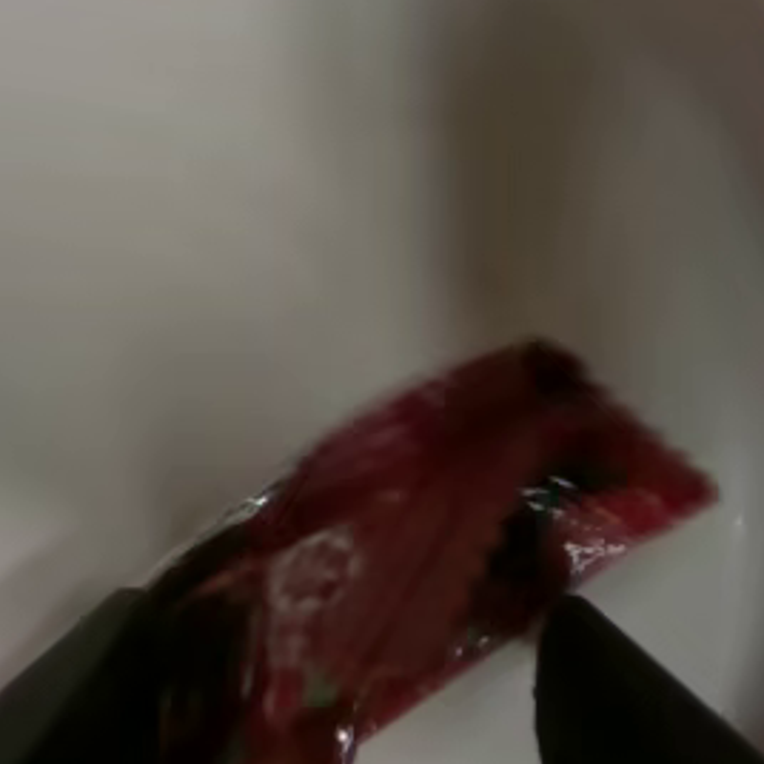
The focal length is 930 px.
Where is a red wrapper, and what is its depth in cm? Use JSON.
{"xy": [477, 494], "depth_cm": 9.4}
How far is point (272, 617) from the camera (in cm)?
9.9
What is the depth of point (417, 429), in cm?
9.5
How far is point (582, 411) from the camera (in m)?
0.092
